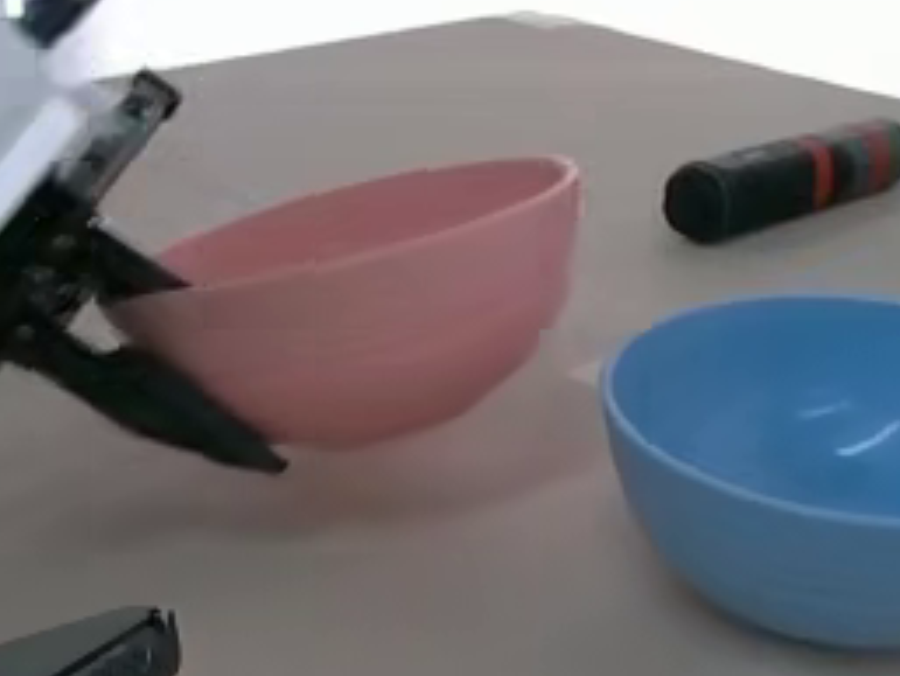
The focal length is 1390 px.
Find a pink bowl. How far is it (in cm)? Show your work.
Position in the image: (355, 313)
Edge pixels: (176, 360), (570, 262)
Span in the image = sqrt((570 - 176)^2 + (360 - 262)^2) = 406 px
Actual span ≈ 10.8 cm
Distance from the camera = focal length * actual span / span in the image = 1390 * 10.8 / 406 = 37.0 cm
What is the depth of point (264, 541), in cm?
37.7
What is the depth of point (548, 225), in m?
0.367
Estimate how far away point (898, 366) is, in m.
0.390
